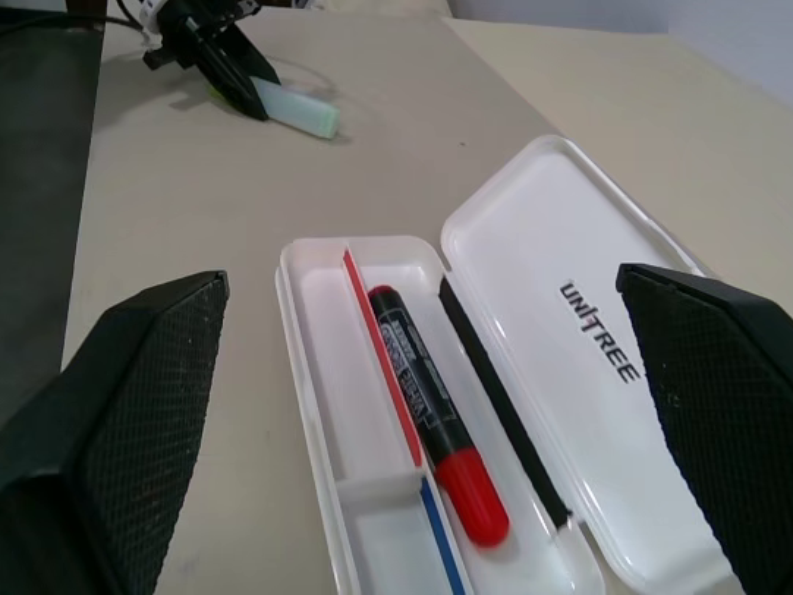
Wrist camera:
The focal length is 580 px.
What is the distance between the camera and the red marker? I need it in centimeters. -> approx. 21.2 cm
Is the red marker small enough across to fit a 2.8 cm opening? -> yes
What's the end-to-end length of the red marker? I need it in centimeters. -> approx. 12.0 cm
